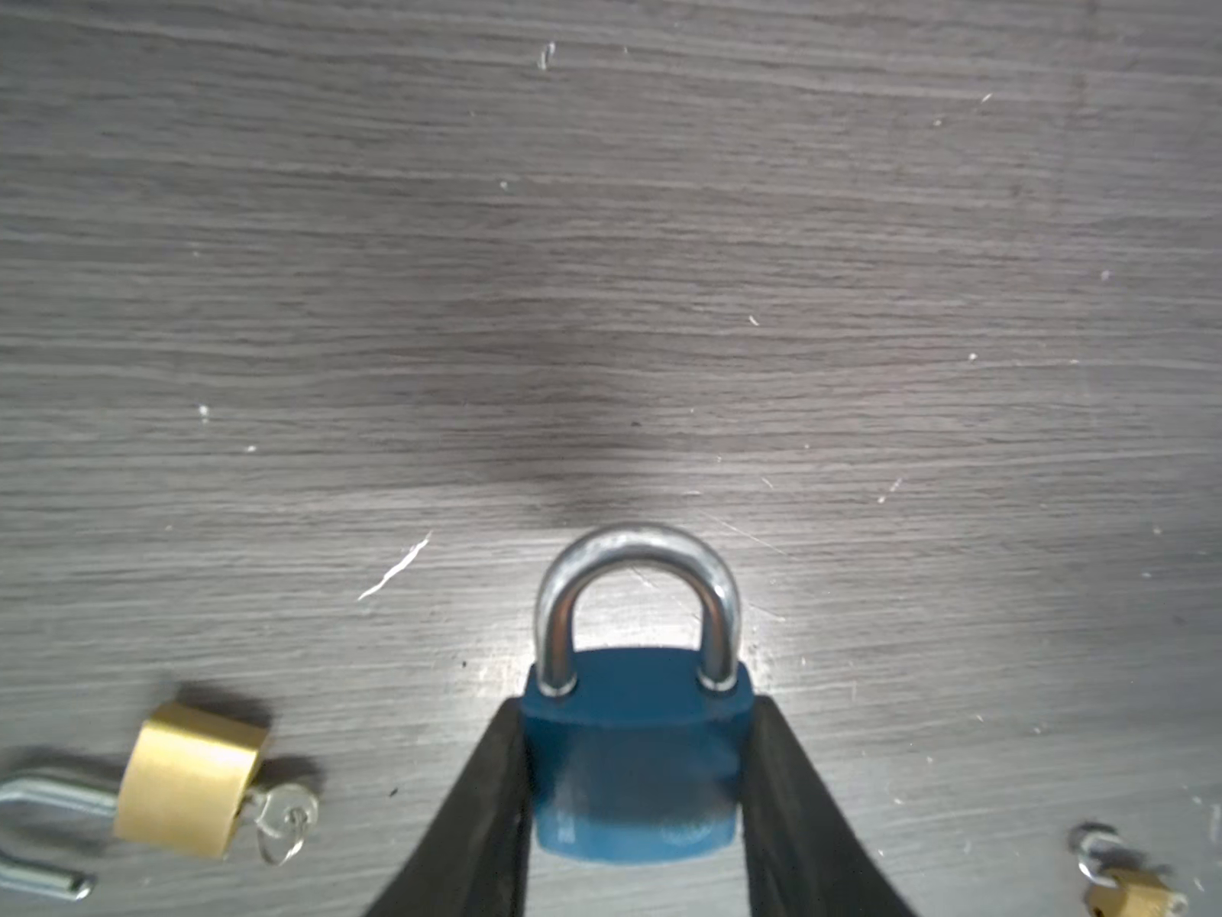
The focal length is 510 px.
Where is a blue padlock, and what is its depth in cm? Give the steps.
Position in the image: (637, 717)
Edge pixels: (637, 524), (637, 862)
Size in the image = 862 - 524 = 338 px
True size ≈ 5.4 cm
Distance from the camera = focal length · true size / size in the image = 510 · 5.4 / 338 = 8.1 cm
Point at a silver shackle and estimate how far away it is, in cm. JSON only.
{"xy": [616, 545], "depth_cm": 7.4}
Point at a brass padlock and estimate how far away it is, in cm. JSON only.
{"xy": [183, 800], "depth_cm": 12.9}
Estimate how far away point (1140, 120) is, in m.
0.141
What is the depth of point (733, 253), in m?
0.133
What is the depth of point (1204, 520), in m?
0.170
